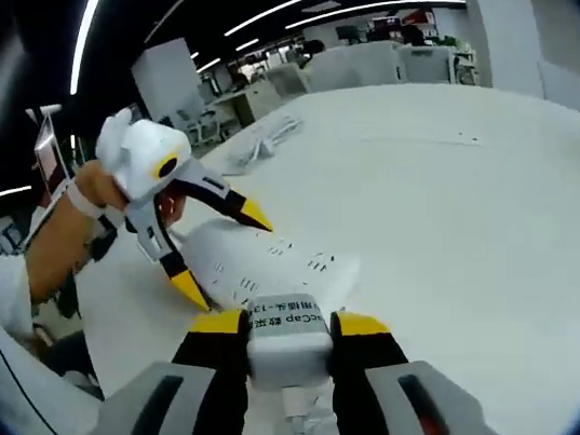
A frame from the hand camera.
Q: Tell me the distance from the viewpoint to the white charger at (288, 335). In cm, please. A rough figure will do.
A: The white charger at (288, 335) sits about 8 centimeters away.
Q: Tell me the distance from the viewpoint to the power strip at (281, 263). In cm, please. A rough figure will do.
A: The power strip at (281, 263) sits about 20 centimeters away.
Q: Tell me the distance from the viewpoint to the spot at pixel (291, 303). In cm, please. A rough figure will do.
A: The spot at pixel (291, 303) sits about 11 centimeters away.
Q: Tell me the distance from the viewpoint to the spot at pixel (389, 131). In cm, please. A rough figure will do.
A: The spot at pixel (389, 131) sits about 40 centimeters away.
Q: Tell me the distance from the viewpoint to the spot at pixel (250, 289). In cm, please. A rough figure will do.
A: The spot at pixel (250, 289) sits about 18 centimeters away.
